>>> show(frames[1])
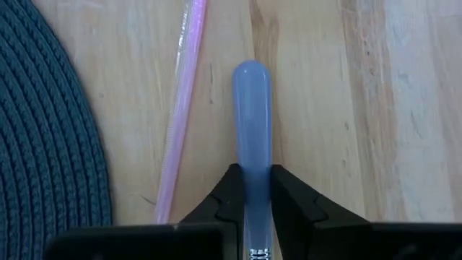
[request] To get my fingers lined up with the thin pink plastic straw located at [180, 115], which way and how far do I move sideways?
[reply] 0.032 m to the left
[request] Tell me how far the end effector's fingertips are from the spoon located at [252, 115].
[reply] 0.033 m
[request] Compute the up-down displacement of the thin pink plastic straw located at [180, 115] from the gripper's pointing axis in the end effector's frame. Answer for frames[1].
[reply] 0.028 m up
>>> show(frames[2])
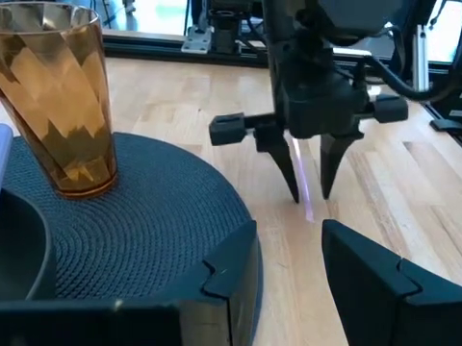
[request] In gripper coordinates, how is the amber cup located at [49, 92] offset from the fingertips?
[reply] 0.166 m to the left, 0.036 m up and 0.140 m forward
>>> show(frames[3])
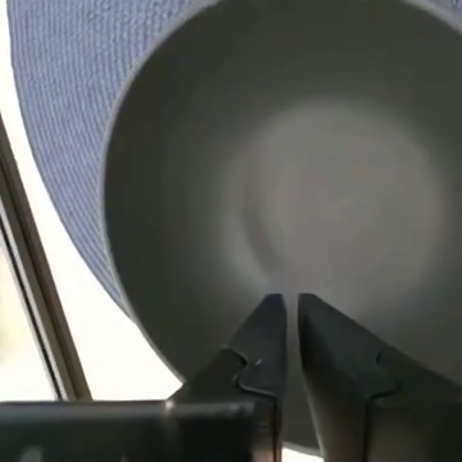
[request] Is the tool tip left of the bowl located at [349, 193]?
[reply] Yes
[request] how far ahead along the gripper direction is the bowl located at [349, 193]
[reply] 0.069 m
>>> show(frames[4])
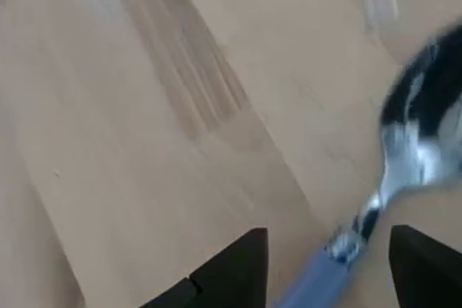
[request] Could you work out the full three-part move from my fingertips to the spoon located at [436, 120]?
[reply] 0.032 m to the right, 0.029 m up and 0.017 m forward
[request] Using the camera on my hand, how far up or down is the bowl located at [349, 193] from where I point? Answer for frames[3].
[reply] 0.014 m up
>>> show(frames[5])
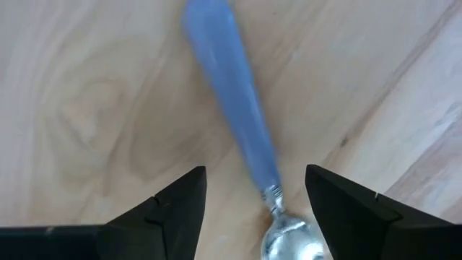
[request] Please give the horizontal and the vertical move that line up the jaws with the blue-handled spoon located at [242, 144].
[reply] 0.006 m to the left and 0.011 m up
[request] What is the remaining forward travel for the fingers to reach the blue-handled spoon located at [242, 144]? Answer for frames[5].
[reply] 0.007 m
